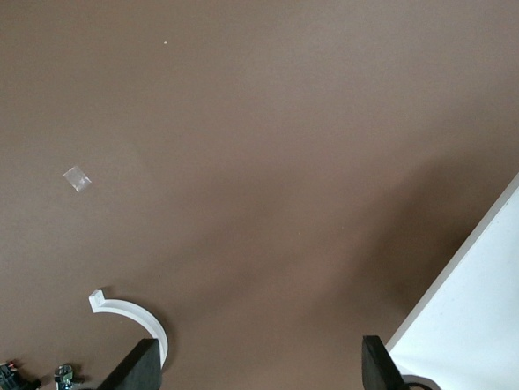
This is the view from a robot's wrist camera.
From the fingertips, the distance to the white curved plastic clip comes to 16.8 in.
